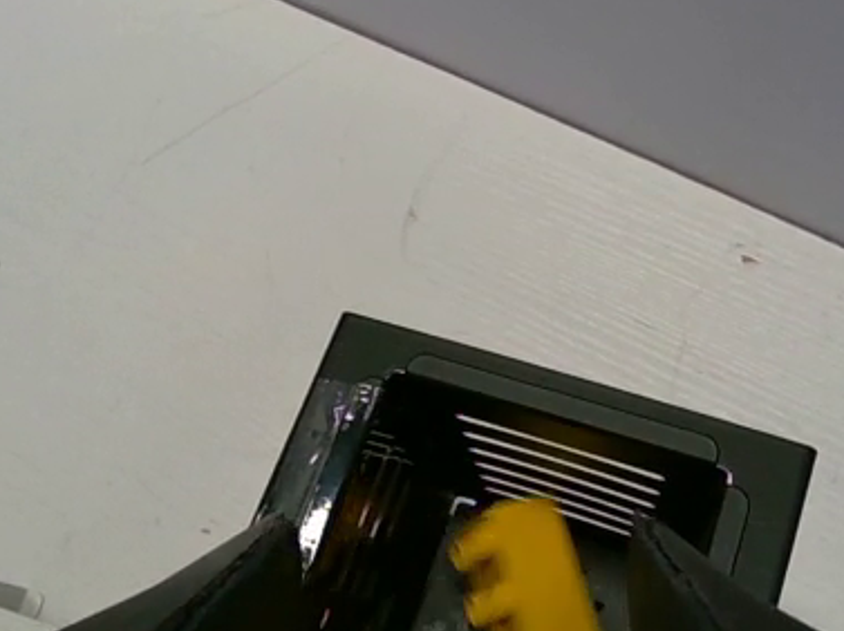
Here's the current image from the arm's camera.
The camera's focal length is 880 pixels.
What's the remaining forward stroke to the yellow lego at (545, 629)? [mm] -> 20 mm
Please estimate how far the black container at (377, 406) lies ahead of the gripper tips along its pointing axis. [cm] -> 4.4 cm
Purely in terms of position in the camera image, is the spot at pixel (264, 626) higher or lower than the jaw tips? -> lower
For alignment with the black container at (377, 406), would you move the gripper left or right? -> left
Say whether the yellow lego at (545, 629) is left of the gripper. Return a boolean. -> false
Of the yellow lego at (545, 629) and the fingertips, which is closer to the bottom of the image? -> the yellow lego at (545, 629)
